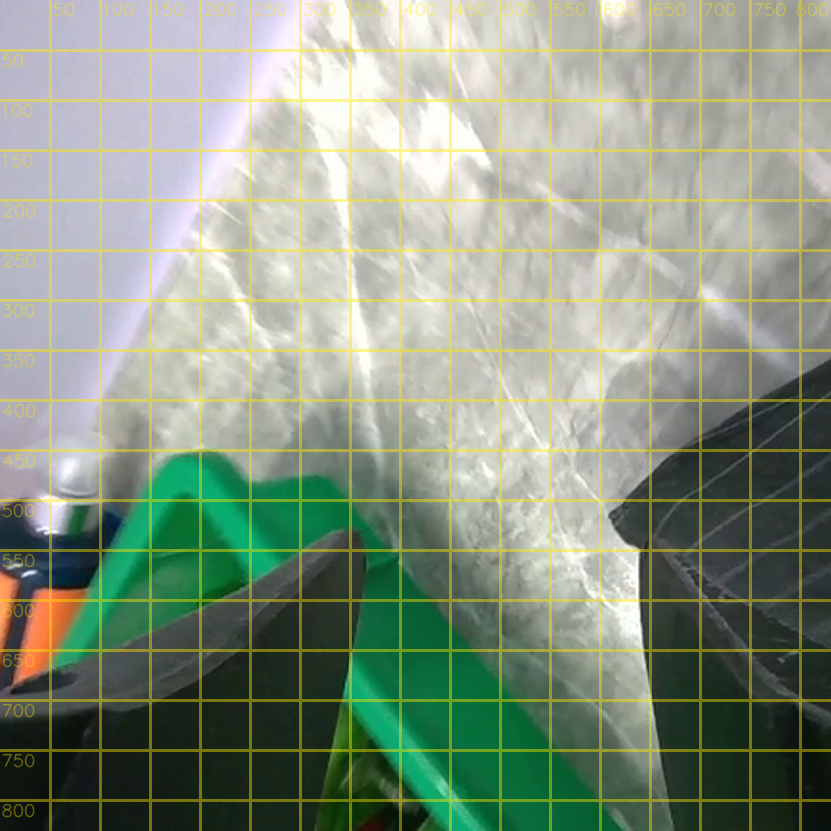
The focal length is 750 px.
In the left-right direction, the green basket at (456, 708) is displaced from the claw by 0.6 inches to the left.
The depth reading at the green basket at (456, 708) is 8.8 inches.
